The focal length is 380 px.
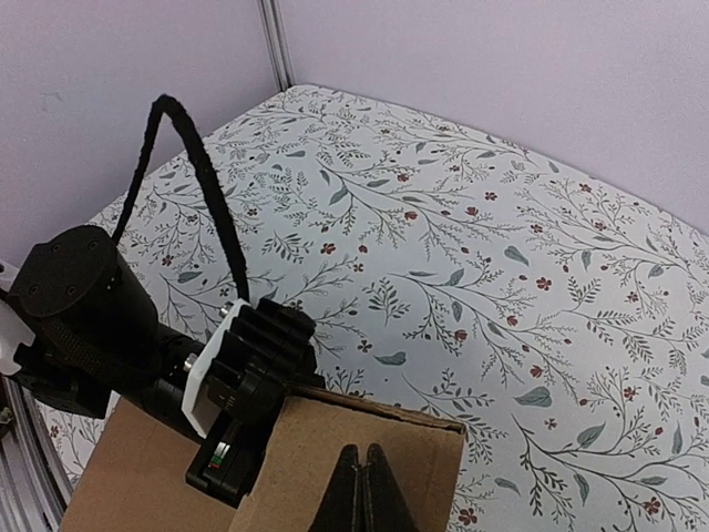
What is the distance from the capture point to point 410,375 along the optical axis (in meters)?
0.313

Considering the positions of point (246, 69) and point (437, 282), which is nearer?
point (437, 282)

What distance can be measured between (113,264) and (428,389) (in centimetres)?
25.3

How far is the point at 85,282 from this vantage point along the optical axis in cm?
13.6

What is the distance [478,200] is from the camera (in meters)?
0.447

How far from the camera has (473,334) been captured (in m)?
0.331

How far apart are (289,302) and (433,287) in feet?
0.477

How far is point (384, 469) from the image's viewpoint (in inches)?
3.06

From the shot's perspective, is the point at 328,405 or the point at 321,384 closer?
the point at 328,405

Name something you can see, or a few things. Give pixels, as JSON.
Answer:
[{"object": "cardboard", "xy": [388, 443]}]

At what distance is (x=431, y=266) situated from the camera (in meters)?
0.388

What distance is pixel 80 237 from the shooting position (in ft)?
0.505

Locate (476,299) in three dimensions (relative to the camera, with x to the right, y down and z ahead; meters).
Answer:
(0.118, 0.035, 0.355)

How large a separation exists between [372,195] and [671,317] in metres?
0.387

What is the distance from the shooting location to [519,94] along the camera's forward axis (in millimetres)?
470

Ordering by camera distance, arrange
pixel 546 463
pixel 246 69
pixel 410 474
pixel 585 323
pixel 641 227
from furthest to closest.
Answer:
pixel 246 69 → pixel 641 227 → pixel 585 323 → pixel 546 463 → pixel 410 474

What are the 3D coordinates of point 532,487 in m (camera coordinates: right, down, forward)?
(0.136, 0.172, 0.235)

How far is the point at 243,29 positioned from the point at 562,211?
669 mm
